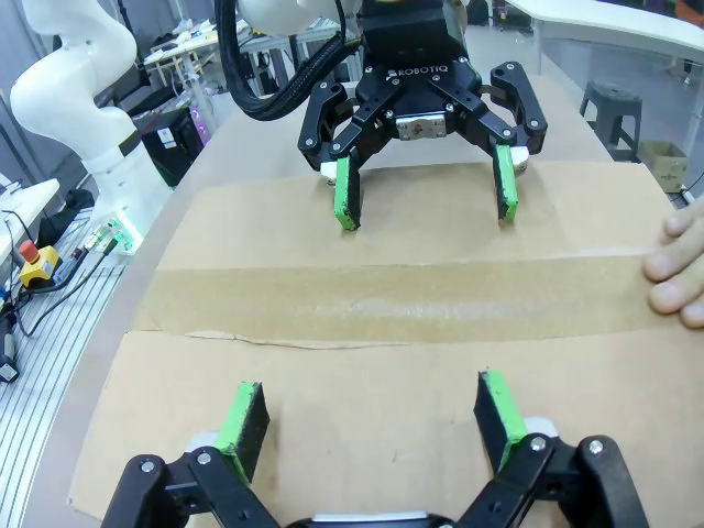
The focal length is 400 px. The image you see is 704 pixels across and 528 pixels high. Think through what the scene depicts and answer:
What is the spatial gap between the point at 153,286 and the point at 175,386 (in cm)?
7.3

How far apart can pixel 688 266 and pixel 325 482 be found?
0.676 ft

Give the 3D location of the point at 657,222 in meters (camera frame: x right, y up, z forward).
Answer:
(0.187, 0.031, 0.193)

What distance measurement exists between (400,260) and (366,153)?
0.09 m

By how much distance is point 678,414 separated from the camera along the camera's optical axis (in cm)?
11.4

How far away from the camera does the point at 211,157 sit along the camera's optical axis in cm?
56.1

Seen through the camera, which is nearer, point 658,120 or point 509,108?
point 509,108

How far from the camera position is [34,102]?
1.287ft

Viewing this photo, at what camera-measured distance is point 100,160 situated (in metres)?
0.54

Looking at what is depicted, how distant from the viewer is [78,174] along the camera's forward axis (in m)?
3.09

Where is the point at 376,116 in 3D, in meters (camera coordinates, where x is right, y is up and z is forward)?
(0.015, 0.100, 0.240)

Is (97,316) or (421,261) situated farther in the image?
(97,316)

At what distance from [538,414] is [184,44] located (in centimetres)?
230.8

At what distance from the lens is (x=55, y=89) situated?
1.330ft

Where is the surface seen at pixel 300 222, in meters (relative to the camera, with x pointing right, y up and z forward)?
(-0.030, 0.029, 0.227)

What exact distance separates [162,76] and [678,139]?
409.3 centimetres

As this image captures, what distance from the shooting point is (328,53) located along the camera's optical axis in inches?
10.40

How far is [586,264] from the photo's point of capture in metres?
0.17

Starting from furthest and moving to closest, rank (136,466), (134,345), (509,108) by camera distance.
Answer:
(509,108) → (134,345) → (136,466)

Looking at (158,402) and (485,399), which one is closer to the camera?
(485,399)

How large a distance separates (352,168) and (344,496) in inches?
7.00

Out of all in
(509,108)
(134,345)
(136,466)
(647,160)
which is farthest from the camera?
(647,160)

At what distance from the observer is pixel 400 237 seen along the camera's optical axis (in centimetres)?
20.6
